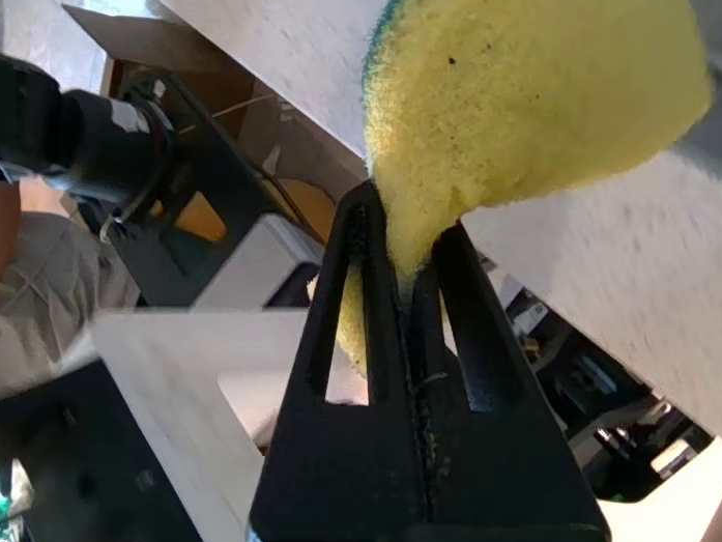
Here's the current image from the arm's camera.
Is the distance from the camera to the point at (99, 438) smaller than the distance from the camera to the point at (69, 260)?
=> yes
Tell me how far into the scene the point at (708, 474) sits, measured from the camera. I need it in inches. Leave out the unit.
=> 40.1
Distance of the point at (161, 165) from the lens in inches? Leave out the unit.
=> 23.0
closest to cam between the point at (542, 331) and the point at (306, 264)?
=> point at (306, 264)
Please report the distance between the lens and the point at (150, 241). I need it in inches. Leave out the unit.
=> 24.0
